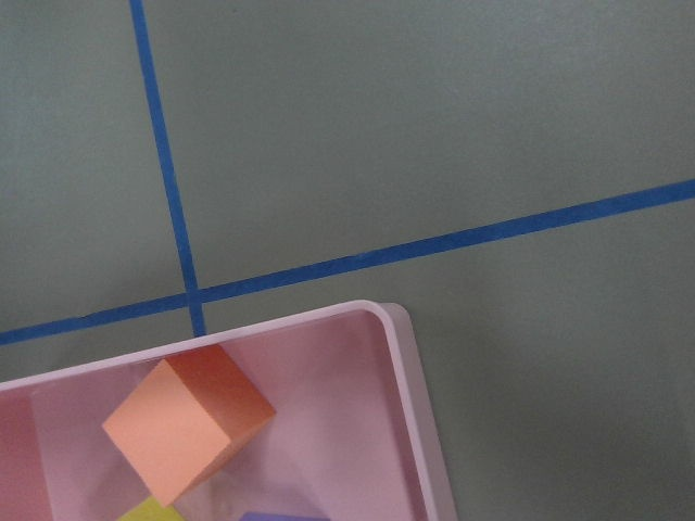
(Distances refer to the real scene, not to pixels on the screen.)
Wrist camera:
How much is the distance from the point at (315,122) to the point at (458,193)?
approximately 105 mm
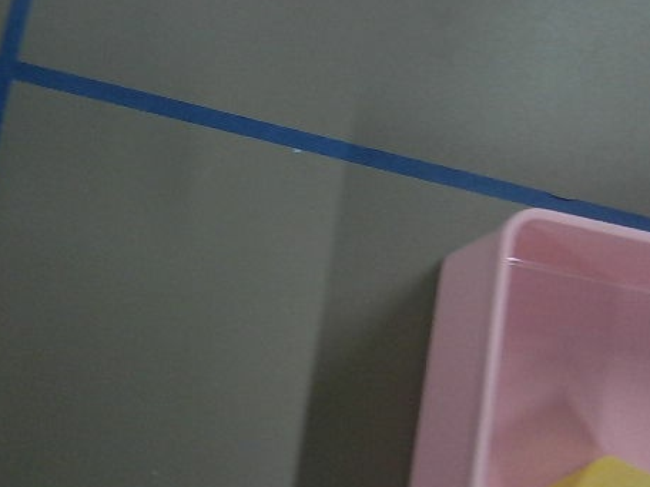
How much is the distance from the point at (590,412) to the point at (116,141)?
approximately 295 mm
